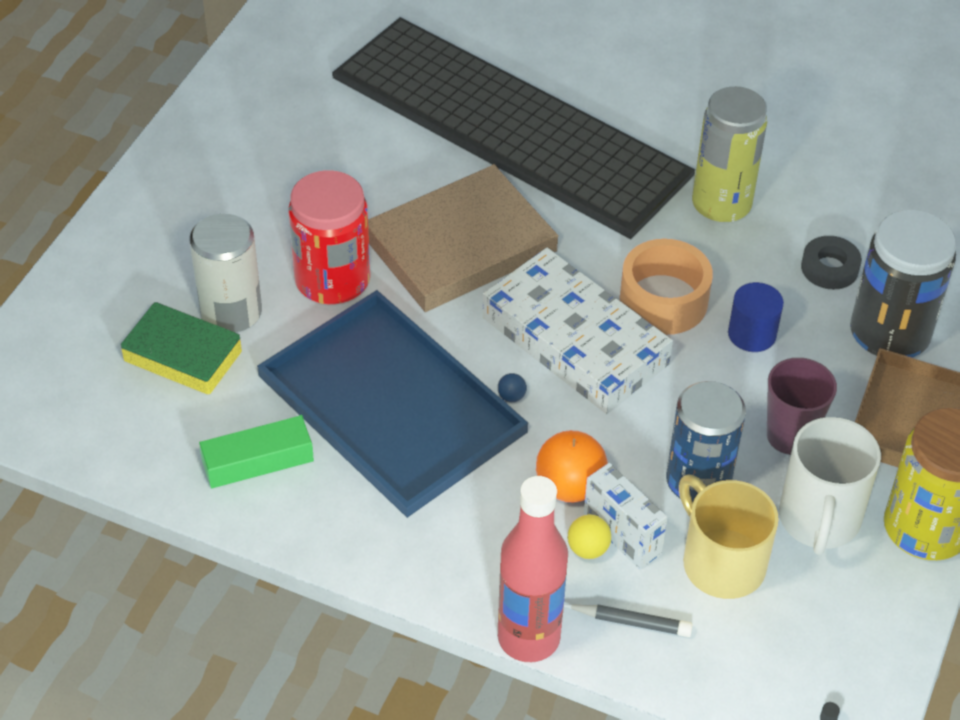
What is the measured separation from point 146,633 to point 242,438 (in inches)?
33.54

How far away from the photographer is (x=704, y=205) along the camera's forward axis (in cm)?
210.4

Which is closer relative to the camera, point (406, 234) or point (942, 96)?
point (406, 234)

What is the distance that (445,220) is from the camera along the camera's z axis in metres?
2.075

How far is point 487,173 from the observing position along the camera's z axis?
2123 mm

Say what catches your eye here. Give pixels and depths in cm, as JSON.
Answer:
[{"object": "block", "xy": [256, 451], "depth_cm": 186.2}, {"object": "cylinder", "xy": [755, 317], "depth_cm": 195.7}]

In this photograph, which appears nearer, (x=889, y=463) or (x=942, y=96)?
(x=889, y=463)

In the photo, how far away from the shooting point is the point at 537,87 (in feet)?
7.409

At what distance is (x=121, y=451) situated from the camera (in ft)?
6.231

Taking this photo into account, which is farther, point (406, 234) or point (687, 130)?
point (687, 130)

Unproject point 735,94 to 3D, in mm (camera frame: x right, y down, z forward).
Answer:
(276, -287, 2032)

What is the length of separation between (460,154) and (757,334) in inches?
17.01

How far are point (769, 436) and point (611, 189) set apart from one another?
37.5 centimetres

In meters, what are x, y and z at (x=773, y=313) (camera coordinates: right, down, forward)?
(0.306, -0.048, 1.961)

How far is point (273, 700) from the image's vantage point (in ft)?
8.426

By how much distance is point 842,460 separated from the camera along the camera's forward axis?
1.850 metres

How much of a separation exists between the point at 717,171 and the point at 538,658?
24.00 inches

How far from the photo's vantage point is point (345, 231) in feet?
6.382
